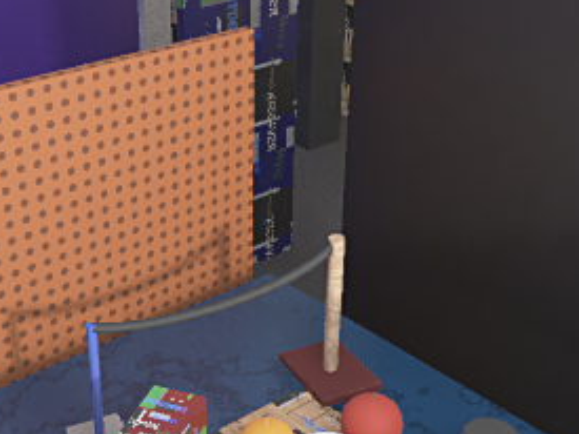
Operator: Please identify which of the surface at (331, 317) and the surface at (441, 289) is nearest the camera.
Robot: The surface at (331, 317).
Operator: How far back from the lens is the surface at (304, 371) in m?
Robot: About 1.42m.
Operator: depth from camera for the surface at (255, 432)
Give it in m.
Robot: About 1.21m.
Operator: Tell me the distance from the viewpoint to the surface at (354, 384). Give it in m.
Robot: About 1.40m.
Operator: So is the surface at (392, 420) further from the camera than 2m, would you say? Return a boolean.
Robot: False
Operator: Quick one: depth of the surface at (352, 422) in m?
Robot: About 1.26m.
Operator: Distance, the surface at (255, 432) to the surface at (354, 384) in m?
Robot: About 0.23m.
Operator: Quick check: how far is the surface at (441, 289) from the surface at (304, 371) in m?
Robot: About 0.35m.
